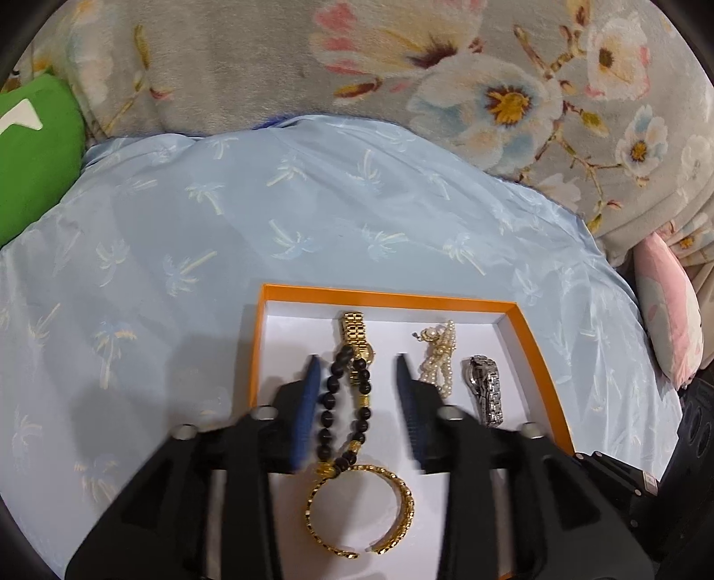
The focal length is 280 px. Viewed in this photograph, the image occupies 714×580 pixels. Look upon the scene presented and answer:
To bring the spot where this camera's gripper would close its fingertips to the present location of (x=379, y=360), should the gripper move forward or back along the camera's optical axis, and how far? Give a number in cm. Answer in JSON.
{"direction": "forward", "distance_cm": 4.9}

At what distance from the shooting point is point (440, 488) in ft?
0.421

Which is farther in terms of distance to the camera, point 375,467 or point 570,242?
point 570,242

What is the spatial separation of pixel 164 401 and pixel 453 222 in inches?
11.84

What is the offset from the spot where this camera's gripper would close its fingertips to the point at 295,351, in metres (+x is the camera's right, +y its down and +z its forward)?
(-0.039, 0.004, 0.036)

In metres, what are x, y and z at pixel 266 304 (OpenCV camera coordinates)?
(-0.057, 0.009, 0.167)

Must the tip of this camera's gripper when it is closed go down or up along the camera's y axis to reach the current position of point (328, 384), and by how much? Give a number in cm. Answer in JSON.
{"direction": "down", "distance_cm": 2.1}

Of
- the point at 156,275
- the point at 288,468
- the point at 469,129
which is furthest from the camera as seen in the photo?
the point at 469,129

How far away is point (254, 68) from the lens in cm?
22.7

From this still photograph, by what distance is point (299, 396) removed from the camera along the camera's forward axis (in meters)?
0.089

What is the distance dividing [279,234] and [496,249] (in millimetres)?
232

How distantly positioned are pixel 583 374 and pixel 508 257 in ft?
0.545

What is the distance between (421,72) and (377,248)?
22.7cm

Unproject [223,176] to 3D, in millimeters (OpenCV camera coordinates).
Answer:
(-137, -117, 240)

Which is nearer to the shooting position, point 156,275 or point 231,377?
point 231,377

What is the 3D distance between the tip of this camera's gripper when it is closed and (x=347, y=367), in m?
0.039

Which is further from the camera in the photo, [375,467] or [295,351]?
[295,351]

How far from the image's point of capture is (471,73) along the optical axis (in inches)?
9.12

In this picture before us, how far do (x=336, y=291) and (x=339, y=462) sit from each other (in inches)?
4.02

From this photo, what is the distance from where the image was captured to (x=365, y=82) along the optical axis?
10.18 inches

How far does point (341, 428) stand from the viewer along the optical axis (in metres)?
0.143

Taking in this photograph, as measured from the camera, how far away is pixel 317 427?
0.141m

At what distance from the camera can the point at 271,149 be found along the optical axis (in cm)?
27.3

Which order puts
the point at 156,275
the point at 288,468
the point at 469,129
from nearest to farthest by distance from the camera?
1. the point at 288,468
2. the point at 156,275
3. the point at 469,129

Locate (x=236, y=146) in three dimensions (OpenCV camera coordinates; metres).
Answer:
(-0.141, -0.168, 0.268)

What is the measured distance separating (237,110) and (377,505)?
1.366 feet

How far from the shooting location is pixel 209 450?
0.064 meters
